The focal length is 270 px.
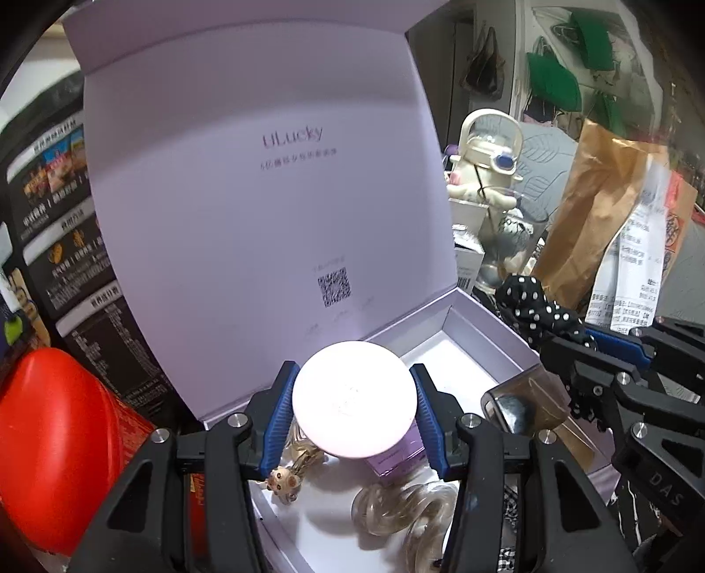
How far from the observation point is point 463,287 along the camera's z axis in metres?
0.268

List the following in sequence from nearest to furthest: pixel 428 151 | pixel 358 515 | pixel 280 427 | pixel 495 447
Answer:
1. pixel 495 447
2. pixel 280 427
3. pixel 358 515
4. pixel 428 151

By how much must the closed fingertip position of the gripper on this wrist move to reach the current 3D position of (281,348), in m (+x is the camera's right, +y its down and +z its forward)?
(-0.040, -0.005, 0.021)

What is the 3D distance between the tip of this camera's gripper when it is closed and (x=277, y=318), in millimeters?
49

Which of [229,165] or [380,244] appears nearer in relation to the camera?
[229,165]

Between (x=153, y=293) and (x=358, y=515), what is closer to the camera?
(x=153, y=293)

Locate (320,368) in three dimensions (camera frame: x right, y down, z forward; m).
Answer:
(-0.012, 0.028, 0.106)

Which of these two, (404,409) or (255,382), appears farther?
(255,382)

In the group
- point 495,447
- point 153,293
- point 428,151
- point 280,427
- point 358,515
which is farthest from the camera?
point 428,151

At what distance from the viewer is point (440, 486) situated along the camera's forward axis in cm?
12.5

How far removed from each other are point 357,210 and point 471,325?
14.1 cm

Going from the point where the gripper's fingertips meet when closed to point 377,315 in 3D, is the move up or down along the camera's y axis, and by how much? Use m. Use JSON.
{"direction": "up", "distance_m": 0.023}

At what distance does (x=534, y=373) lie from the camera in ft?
0.447

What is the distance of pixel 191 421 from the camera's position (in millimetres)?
171

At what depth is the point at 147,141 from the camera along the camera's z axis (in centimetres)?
8.5

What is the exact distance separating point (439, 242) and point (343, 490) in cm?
19.4

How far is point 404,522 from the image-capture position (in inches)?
4.44

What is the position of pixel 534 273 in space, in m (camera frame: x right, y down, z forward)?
(0.215, -0.028, 0.264)

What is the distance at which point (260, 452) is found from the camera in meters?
0.067

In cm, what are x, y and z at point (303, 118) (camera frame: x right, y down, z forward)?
(-2.6, -9.7, 12.1)

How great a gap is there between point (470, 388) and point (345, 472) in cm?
12.5

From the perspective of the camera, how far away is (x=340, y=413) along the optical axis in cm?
9.5

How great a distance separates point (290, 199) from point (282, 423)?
0.105 metres

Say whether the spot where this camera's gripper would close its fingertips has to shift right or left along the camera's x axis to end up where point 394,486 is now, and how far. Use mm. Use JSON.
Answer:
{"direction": "right", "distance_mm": 25}

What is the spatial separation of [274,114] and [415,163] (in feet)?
0.321

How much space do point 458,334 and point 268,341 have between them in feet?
0.559

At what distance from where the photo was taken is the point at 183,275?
11.3 cm
